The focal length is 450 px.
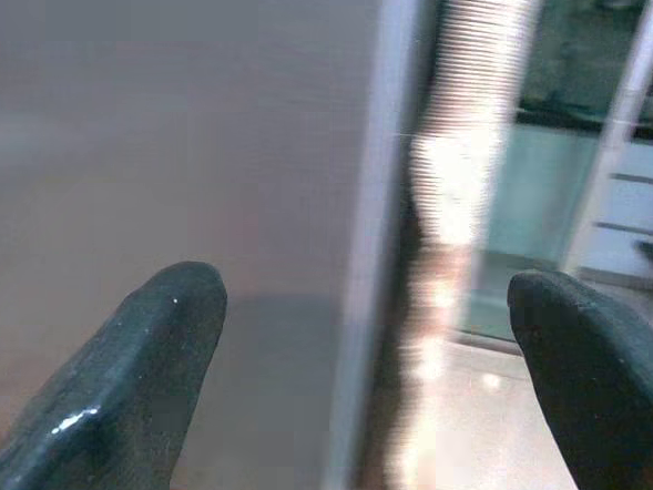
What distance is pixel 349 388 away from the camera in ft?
0.736

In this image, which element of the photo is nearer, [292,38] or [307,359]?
[292,38]

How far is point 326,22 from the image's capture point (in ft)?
0.534

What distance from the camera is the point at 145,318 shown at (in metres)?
0.070

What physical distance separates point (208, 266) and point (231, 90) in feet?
0.360

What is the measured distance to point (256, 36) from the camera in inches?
6.69

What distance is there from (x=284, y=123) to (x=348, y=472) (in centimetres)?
19.4

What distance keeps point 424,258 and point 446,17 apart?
0.295 feet

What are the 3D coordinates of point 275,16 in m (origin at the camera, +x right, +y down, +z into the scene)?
(-0.019, -0.084, 0.166)

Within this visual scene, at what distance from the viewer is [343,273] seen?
20.3 centimetres

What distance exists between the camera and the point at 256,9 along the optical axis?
0.166 meters

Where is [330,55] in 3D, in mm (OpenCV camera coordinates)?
(2, -70, 167)

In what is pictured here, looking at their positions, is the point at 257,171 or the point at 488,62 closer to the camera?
the point at 488,62

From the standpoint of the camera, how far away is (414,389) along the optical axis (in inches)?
8.64

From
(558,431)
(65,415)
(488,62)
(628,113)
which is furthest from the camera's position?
(628,113)

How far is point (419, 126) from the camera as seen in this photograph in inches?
6.71

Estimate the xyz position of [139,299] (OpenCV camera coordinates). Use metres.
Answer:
(-0.031, 0.009, 0.075)

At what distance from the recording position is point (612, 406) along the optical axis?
6.5 centimetres

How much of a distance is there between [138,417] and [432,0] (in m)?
0.151

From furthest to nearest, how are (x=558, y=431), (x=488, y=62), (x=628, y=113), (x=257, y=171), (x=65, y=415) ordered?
1. (x=628, y=113)
2. (x=257, y=171)
3. (x=488, y=62)
4. (x=558, y=431)
5. (x=65, y=415)

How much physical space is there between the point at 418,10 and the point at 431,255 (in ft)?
0.303

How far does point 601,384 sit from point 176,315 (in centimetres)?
6.7

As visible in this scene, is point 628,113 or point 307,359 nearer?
point 307,359
